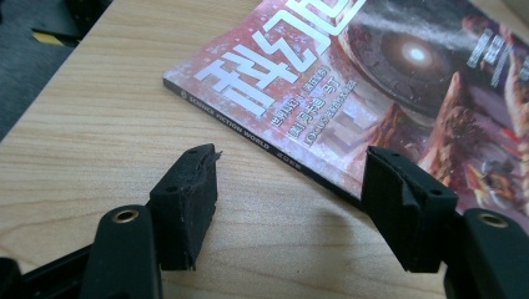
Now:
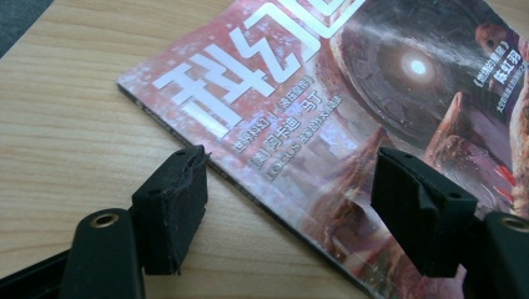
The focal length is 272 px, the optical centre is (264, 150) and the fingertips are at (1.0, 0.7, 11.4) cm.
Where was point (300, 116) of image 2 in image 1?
[323, 96]
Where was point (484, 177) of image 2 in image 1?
[492, 138]
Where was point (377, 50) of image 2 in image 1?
[380, 42]
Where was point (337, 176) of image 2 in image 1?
[364, 141]
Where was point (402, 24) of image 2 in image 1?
[398, 20]
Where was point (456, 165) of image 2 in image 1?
[465, 129]
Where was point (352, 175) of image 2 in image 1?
[377, 140]
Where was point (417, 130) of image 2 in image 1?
[426, 103]
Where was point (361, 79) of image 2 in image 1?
[370, 66]
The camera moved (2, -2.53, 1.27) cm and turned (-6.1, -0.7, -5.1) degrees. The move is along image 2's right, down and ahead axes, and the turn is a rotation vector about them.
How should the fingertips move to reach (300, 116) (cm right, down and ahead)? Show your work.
Match in image 1: (323, 96)
Lens distortion: small
With the camera's turn undone = (323, 96) rotated by (6.1, 0.7, 5.1) degrees = (334, 71)
Shift in y = 71 - 116 = -45 px
Pixels from centre = 71 - 150 = -79 px
Depth = (focal length · move down - pixels from centre · move ahead) / shift = (272 · (-2.53) - (-79) · 1.27) / (-45) = (-688.16 - (-100.33)) / (-45) = -587.83 / (-45) = 13.1 cm
Right of the camera = (x - centre x) · depth / focal length = (300 - 264) · 13.1 / 272 = 1.7 cm
Down from the camera = (y - centre y) · depth / focal length = (116 - 150) · 13.1 / 272 = -1.6 cm
Offset = (right, down, depth) - fingertips = (1.7, -1.6, 13.1) - (1.0, 0.7, 11.4) = (0.7, -2.3, 1.7) cm
Would the fingertips close on that exact spot? no
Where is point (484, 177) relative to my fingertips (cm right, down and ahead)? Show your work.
Match in image 1: (492, 138)
Lens distortion: small
With the camera's turn undone = (492, 138) rotated by (6.1, 0.7, 5.1) degrees = (501, 129)
Shift in y = 129 - 177 = -48 px
Pixels from centre = 129 - 150 = -21 px
Depth = (focal length · move down - pixels from centre · move ahead) / shift = (272 · (-2.53) - (-21) · 1.27) / (-48) = (-688.16 - (-26.67)) / (-48) = -661.49 / (-48) = 13.8 cm
Right of the camera = (x - centre x) · depth / focal length = (484 - 264) · 13.8 / 272 = 11.2 cm
Down from the camera = (y - centre y) · depth / focal length = (177 - 150) · 13.8 / 272 = 1.4 cm
Offset = (right, down, depth) - fingertips = (11.2, 1.4, 13.8) - (1.0, 0.7, 11.4) = (10.2, 0.7, 2.4) cm
Would the fingertips close on that exact spot? no
